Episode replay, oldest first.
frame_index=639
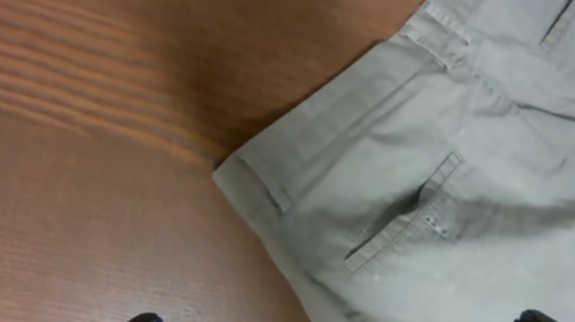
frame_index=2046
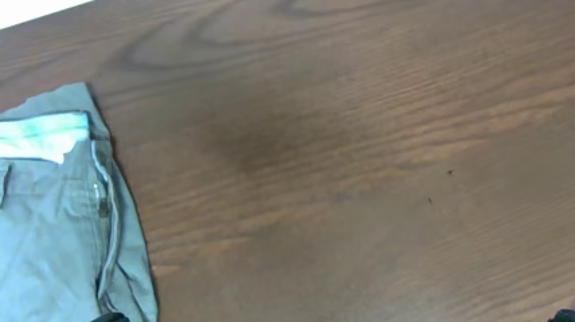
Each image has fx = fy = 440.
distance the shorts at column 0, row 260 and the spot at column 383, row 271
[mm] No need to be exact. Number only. 345
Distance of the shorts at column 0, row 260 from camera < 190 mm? No.
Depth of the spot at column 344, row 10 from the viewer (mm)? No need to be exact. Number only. 533
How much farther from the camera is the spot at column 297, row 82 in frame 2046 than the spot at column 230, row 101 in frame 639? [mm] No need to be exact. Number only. 182
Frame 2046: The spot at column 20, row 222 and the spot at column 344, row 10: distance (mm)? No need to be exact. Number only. 407
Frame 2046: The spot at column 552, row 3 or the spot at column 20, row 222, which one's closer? spot at column 20, row 222
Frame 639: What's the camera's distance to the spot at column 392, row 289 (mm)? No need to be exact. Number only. 326
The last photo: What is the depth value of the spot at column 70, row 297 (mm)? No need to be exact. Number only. 385
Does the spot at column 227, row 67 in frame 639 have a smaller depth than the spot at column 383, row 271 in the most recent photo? Yes.
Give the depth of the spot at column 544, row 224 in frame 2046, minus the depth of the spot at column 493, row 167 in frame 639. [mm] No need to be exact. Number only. 59
